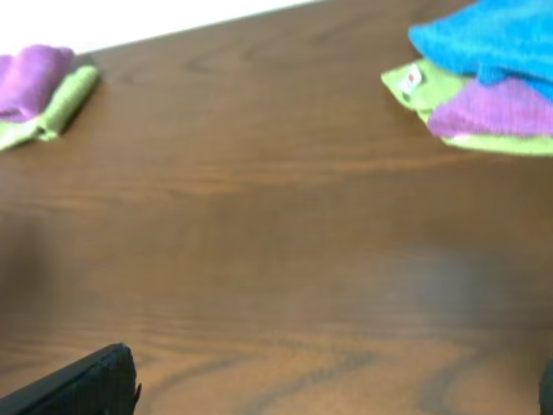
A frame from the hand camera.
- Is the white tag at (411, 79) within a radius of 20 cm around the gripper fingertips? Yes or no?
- no
